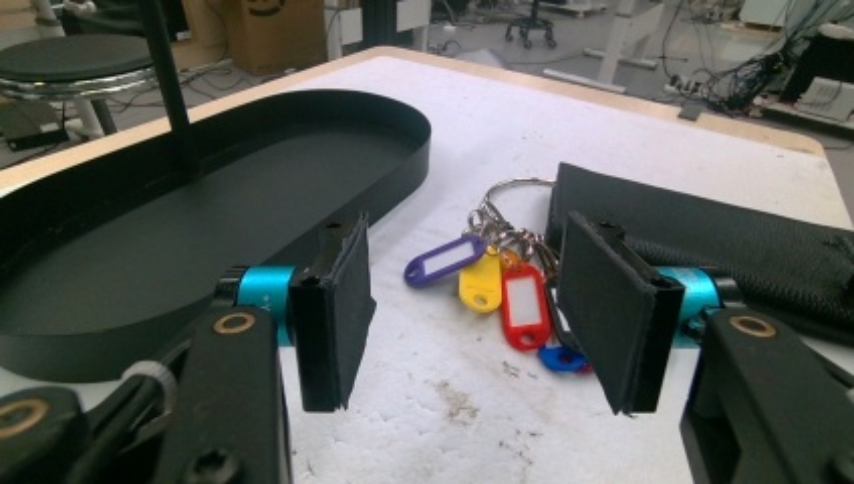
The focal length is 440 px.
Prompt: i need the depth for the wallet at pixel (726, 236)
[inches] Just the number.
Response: 9.6

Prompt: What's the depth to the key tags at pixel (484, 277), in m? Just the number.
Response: 0.222

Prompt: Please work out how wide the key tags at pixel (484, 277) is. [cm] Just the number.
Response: 2.1

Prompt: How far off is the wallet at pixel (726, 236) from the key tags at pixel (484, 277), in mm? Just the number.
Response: 143

